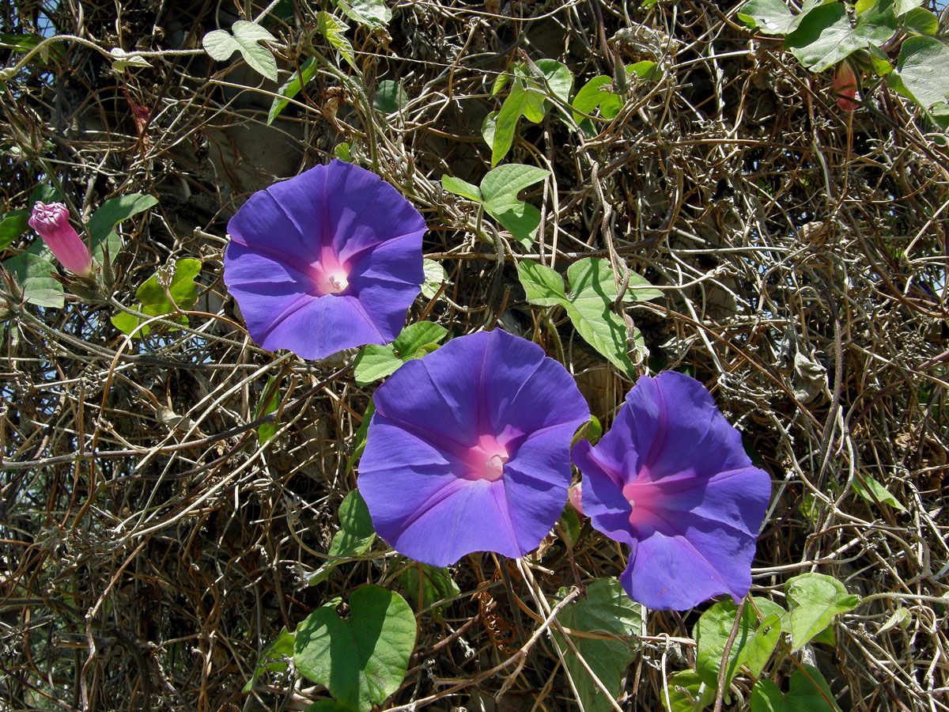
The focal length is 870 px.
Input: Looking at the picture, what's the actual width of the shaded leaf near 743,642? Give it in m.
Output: 0.035 m
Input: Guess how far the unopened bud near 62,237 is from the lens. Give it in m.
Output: 0.330 m
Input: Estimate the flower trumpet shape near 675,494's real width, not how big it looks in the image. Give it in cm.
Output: 7.3 cm
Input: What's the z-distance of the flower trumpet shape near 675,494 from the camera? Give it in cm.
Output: 28.8 cm
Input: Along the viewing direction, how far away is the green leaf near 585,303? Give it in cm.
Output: 32.6 cm
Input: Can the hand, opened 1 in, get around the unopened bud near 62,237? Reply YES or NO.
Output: YES
